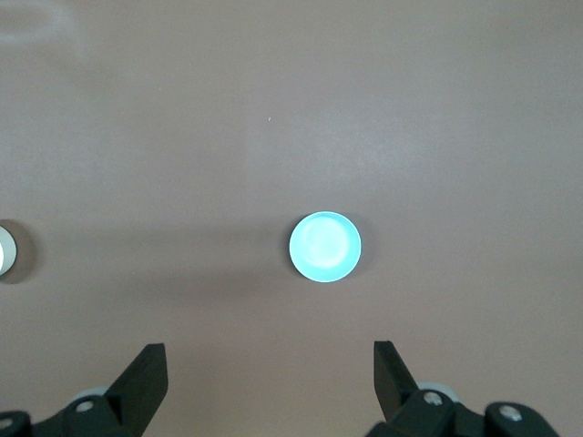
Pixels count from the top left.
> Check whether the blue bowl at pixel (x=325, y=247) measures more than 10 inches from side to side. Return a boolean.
false
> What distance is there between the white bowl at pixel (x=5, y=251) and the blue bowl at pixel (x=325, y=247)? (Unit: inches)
About 21.2 inches.
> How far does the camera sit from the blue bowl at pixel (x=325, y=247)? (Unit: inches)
About 24.1 inches from the camera.
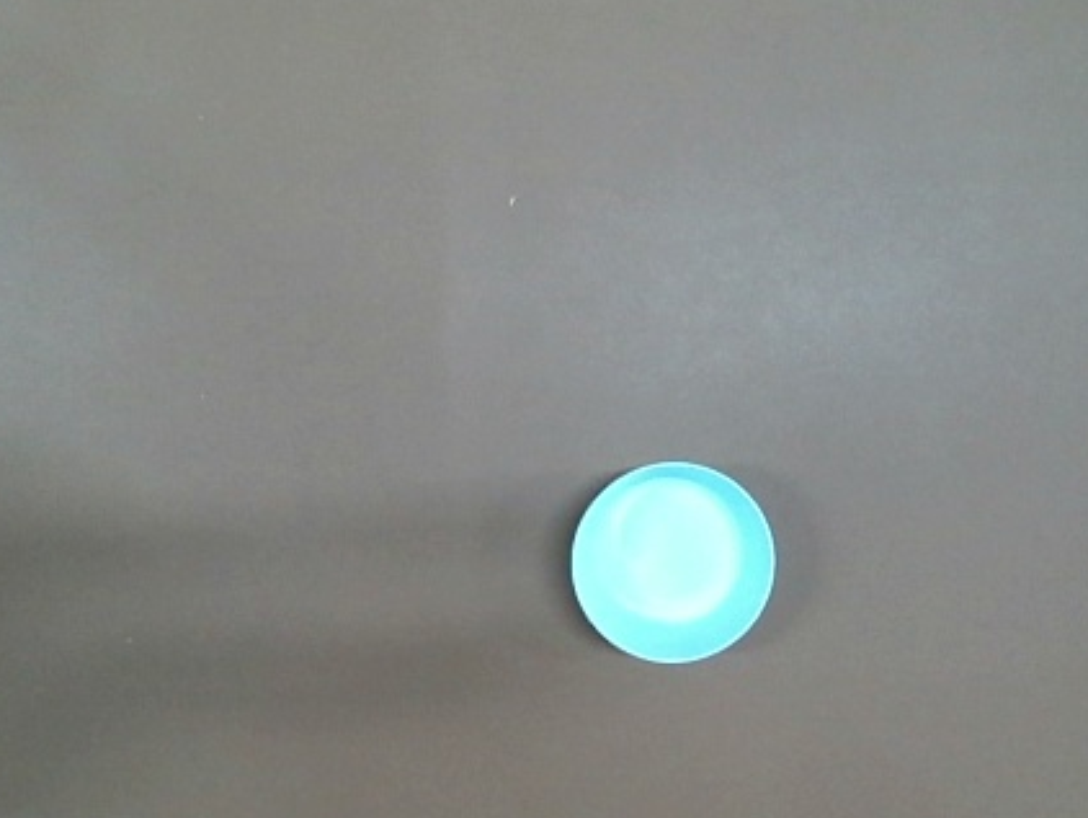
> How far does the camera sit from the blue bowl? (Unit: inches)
About 24.0 inches from the camera.
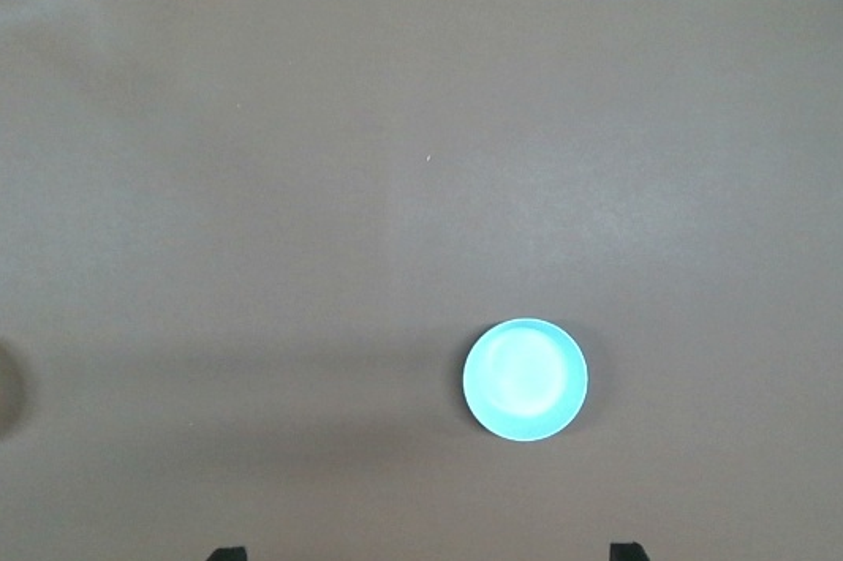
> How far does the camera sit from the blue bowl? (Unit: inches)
About 24.1 inches from the camera.
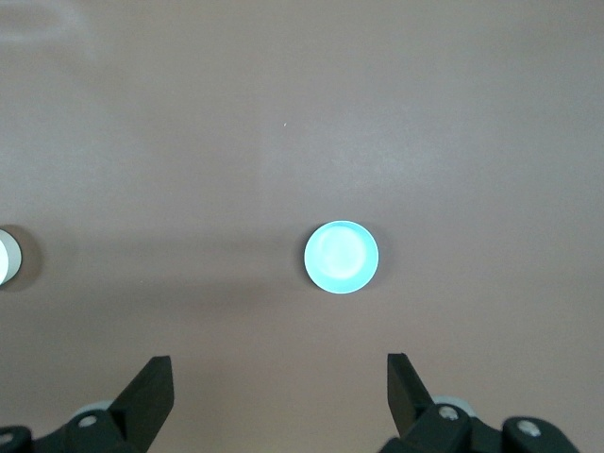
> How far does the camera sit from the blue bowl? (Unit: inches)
About 24.2 inches from the camera.
